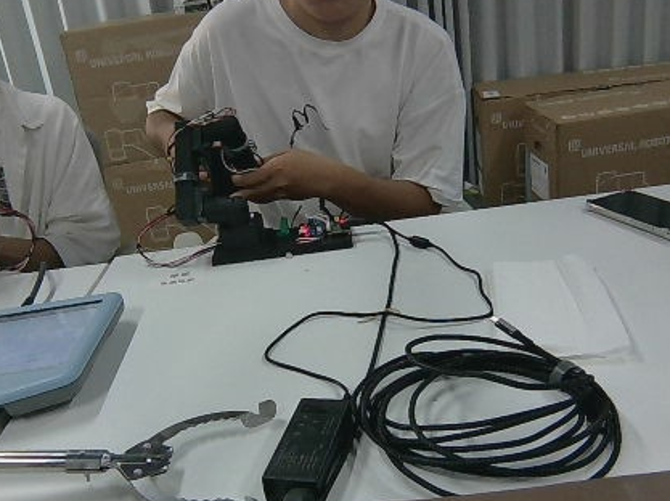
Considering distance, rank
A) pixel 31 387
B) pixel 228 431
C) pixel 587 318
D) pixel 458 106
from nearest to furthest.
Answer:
pixel 228 431
pixel 31 387
pixel 587 318
pixel 458 106

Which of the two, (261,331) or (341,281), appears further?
(341,281)

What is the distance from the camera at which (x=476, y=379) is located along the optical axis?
2.245ft

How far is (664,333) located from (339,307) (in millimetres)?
343

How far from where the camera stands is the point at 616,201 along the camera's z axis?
1.03 meters

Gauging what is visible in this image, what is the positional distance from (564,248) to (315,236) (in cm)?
33.0

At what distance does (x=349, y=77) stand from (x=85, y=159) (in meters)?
0.52

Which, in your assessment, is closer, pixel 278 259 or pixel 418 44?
pixel 278 259

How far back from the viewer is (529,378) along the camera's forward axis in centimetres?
68.0

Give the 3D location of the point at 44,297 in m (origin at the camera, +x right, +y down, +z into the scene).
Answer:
(-0.390, 0.064, 0.999)

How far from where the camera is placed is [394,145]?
137.4 cm

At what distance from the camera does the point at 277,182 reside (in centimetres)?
126.4

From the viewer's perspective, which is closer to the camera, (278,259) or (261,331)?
(261,331)

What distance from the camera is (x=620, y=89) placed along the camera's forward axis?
2.79m

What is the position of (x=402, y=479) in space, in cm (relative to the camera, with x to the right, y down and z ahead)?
(5.2, 17.7, 57.1)

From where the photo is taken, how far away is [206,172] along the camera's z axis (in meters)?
1.08

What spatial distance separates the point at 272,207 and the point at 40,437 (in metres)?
0.73

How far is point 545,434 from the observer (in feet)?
1.91

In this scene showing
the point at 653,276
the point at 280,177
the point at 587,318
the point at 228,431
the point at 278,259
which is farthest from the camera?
the point at 280,177

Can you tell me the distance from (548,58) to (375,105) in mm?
2119

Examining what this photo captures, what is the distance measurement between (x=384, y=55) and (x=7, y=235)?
0.73 meters

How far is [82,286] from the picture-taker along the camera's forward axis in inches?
40.11

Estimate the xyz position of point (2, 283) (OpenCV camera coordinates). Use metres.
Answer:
(-0.473, 0.047, 1.060)
